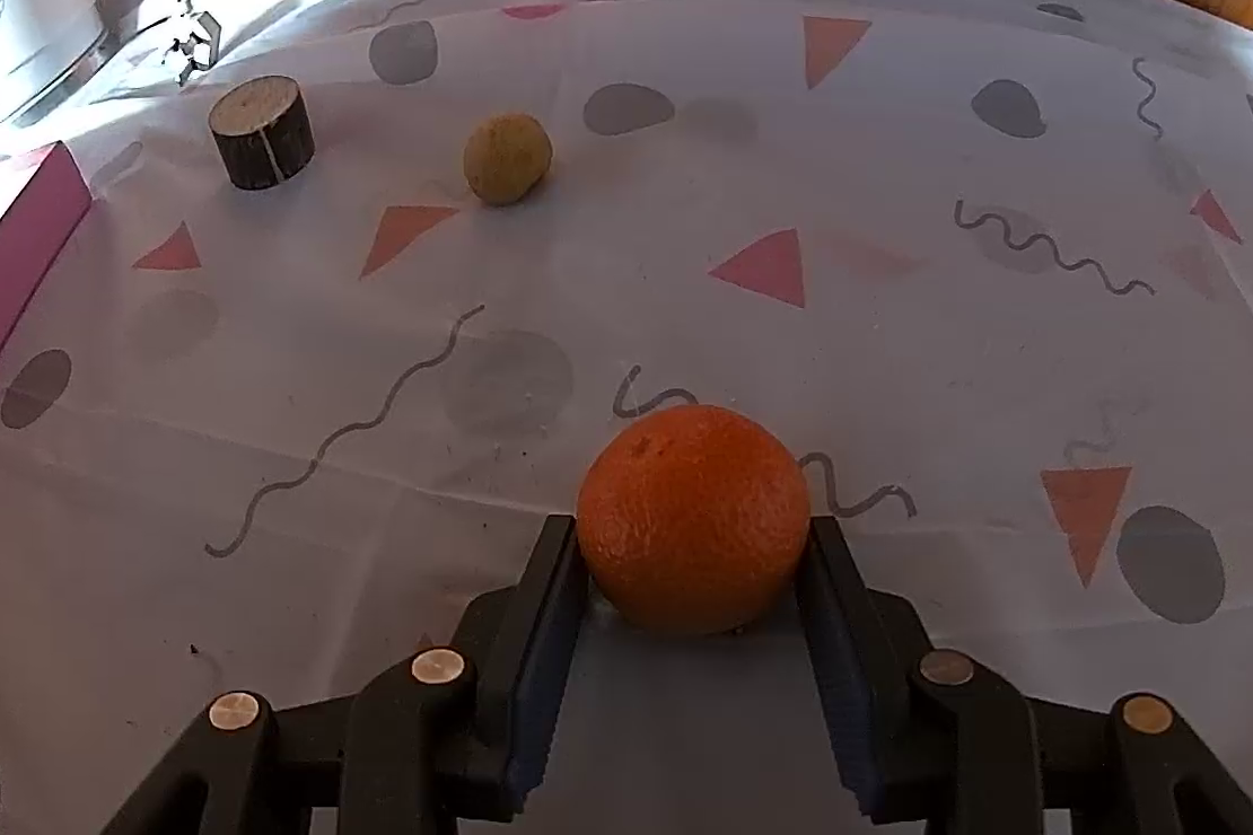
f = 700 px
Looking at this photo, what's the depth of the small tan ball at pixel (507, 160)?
around 187 millimeters
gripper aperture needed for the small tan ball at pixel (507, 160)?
around 27 millimeters
